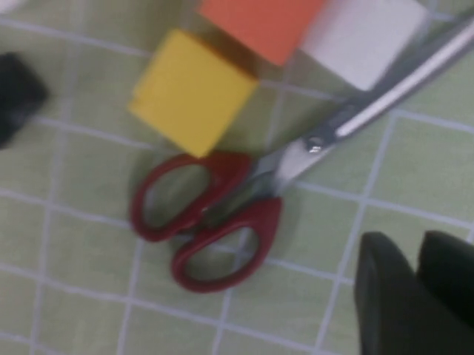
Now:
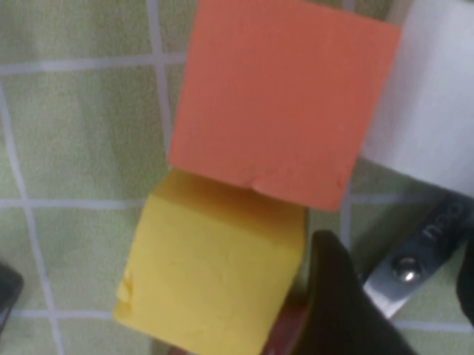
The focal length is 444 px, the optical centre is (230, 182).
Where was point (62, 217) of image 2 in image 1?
[95, 54]
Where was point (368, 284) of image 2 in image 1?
[287, 151]
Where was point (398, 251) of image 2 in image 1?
[311, 131]
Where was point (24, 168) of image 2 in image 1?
[80, 12]
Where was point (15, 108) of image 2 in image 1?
out of view
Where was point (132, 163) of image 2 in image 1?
[156, 29]
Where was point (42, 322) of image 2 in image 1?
[54, 130]
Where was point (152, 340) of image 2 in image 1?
[131, 163]
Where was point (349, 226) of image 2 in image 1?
[285, 111]
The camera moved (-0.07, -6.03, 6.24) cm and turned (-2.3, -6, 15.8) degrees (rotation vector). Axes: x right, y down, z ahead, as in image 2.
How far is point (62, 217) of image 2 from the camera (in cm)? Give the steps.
Match in image 1: (95, 54)
Lens distortion: small
Corrected for the turn = (95, 54) rotated by (2.3, 6, -15.8) degrees = (111, 74)
Parallax in y = 74 − 217 = -143 px
Pixels from centre = 74 − 182 = -108 px
Depth = (focal length × move down − pixels from centre × move ahead) / parallax = (444 × (-6.03) − (-108) × 6.24) / (-143) = (-2677.32 − (-673.92)) / (-143) = -2003.4 / (-143) = 14.0 cm
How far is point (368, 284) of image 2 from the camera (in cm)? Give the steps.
Match in image 1: (287, 151)
Lens distortion: small
Corrected for the turn = (287, 151) rotated by (2.3, 6, -15.8) degrees = (321, 111)
Parallax in y = 111 − 284 = -173 px
Pixels from centre = 111 − 182 = -71 px
Depth = (focal length × move down − pixels from centre × move ahead) / parallax = (444 × (-6.03) − (-71) × 6.24) / (-173) = (-2677.32 − (-443.04)) / (-173) = -2234.28 / (-173) = 12.9 cm
